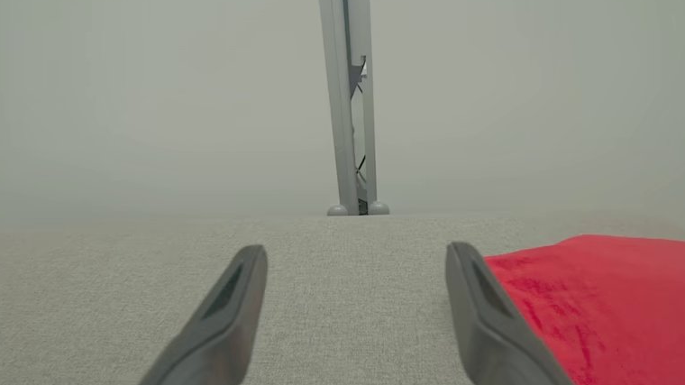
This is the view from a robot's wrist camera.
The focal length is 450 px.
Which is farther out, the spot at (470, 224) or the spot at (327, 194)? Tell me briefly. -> The spot at (327, 194), by depth.
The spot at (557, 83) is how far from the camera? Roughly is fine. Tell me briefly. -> Around 717 millimetres.
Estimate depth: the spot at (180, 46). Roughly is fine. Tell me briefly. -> Estimated at 729 millimetres.
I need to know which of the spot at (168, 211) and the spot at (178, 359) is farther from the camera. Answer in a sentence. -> The spot at (168, 211) is the farther one.
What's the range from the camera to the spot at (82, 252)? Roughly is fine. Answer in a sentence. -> It's about 487 millimetres away.
